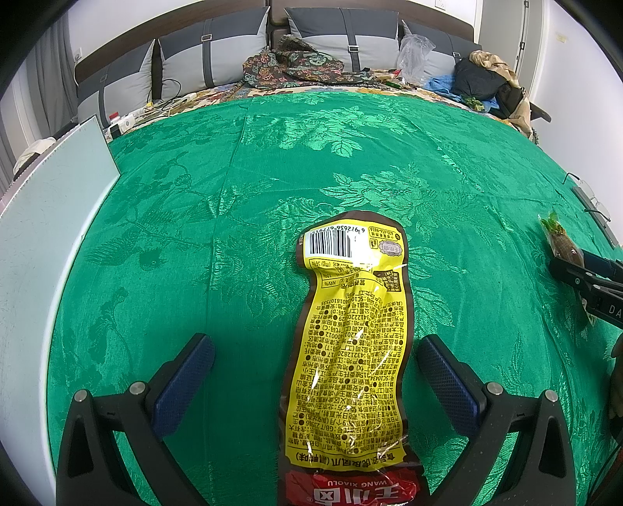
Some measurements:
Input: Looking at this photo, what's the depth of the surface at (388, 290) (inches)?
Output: 4.6
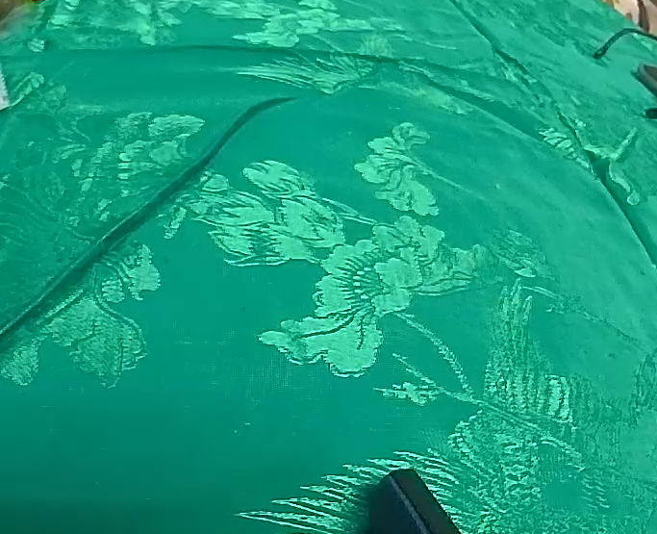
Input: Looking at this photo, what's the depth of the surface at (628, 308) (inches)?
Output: 7.3
